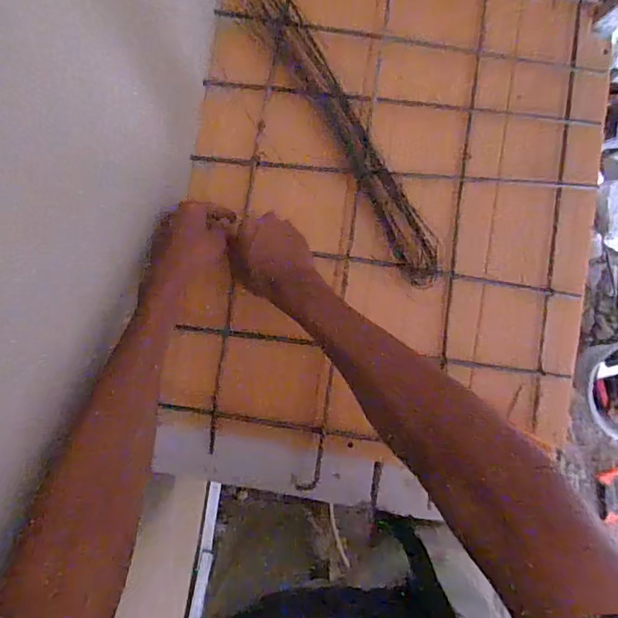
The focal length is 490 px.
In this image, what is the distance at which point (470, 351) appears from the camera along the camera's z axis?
0.66 meters

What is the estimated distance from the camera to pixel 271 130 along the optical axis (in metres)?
0.63

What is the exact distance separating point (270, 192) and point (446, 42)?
31.7 centimetres

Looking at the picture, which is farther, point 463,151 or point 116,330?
point 463,151

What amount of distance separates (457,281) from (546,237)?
0.13m

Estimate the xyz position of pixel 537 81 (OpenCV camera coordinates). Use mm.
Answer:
(302, -309, 648)

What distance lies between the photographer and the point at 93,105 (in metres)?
0.42

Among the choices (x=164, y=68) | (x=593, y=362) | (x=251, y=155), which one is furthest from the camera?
(x=593, y=362)

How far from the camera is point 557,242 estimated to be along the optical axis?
2.168 ft

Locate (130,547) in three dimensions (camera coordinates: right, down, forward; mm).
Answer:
(-139, 177, 386)

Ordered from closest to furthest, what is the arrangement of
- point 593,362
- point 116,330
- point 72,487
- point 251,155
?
point 72,487
point 116,330
point 251,155
point 593,362

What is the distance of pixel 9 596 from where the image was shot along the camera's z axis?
0.32 meters

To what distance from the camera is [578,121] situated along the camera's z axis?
64.5cm

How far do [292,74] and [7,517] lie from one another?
0.56 metres

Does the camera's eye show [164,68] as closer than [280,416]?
Yes

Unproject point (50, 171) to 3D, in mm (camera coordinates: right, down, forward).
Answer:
(-215, -114, 378)

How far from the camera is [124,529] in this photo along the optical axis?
15.16 inches

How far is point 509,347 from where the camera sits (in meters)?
0.66

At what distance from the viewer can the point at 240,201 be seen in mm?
631

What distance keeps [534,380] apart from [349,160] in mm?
367

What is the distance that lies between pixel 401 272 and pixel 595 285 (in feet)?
3.51

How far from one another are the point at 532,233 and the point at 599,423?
0.95m

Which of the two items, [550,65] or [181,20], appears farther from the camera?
[550,65]
